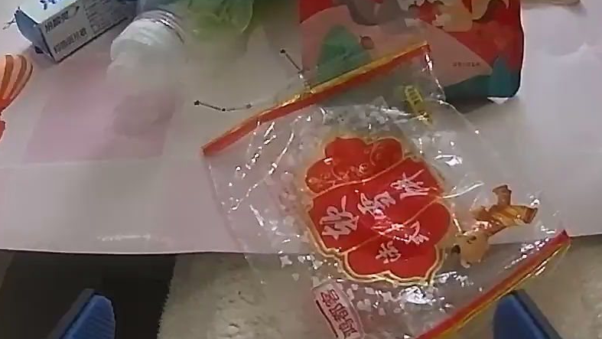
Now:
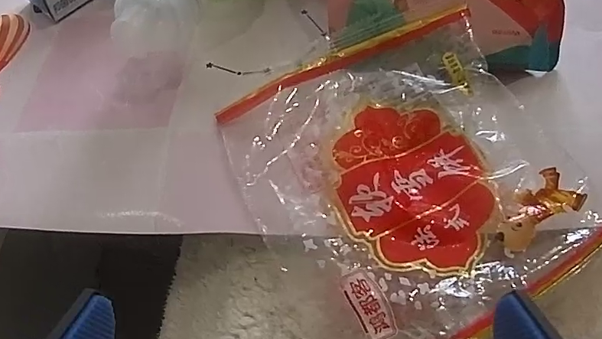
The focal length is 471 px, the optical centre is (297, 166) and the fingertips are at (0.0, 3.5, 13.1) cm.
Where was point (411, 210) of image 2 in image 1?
[375, 228]
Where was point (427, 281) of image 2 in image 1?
[390, 291]
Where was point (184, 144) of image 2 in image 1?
[175, 173]
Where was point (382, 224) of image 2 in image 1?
[349, 241]
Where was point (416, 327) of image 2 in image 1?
[382, 332]
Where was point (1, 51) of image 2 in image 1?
[6, 89]
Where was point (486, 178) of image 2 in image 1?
[444, 198]
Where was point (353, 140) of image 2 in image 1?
[323, 167]
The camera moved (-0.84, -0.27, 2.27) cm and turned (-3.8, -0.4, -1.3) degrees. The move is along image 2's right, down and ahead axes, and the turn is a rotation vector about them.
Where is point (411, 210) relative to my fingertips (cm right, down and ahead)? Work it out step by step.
Same point in image 1: (375, 228)
Lens distortion: small
Corrected for the turn = (375, 228) rotated by (3.8, 0.4, 1.3) degrees = (377, 198)
Shift in x = 377 - 411 = -34 px
Pixels from centre = 377 - 297 = 80 px
Depth = (focal length · move right - pixels from centre · move ahead) / shift = (471 · (-0.84) - 80 · 2.27) / (-34) = (-395.64 - 181.6) / (-34) = -577.24 / (-34) = 17.0 cm
Right of the camera = (x - centre x) · depth / focal length = (411 - 297) · 17.0 / 471 = 4.1 cm
Down from the camera = (y - centre y) · depth / focal length = (210 - 166) · 17.0 / 471 = 1.6 cm
From the fingertips = (right, down, depth) - fingertips = (4.1, 1.6, 17.0) - (0.0, 3.5, 13.1) = (4.1, -1.9, 3.9) cm
Would closing now pinch that exact spot? no
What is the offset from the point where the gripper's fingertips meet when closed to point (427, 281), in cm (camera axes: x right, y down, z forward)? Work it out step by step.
Same point in image 1: (390, 291)
Lens distortion: small
Corrected for the turn = (390, 291) rotated by (3.8, 0.4, 1.3) degrees = (389, 260)
Shift in x = 389 - 427 = -38 px
Pixels from centre = 389 - 297 = 92 px
Depth = (focal length · move right - pixels from centre · move ahead) / shift = (471 · (-0.84) - 92 · 2.27) / (-38) = (-395.64 - 208.84) / (-38) = -604.48 / (-38) = 15.9 cm
Right of the camera ≈ 4.6 cm
Down from the camera ≈ 4.1 cm
From the fingertips = (right, down, depth) - fingertips = (4.6, 4.1, 15.9) - (0.0, 3.5, 13.1) = (4.6, 0.6, 2.8) cm
Would closing now pinch that exact spot? no
